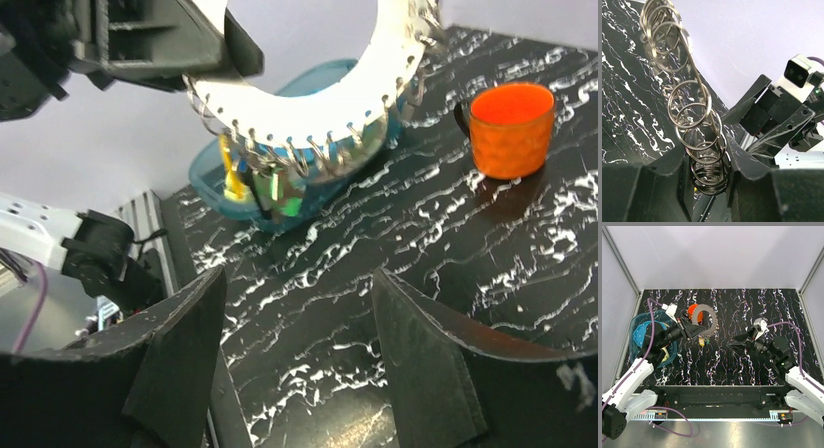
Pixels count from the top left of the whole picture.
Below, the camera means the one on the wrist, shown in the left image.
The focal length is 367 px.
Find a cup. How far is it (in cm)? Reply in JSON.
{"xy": [509, 129], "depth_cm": 39.9}
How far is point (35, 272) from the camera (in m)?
0.728
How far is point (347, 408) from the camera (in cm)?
34.5
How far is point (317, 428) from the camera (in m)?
0.343
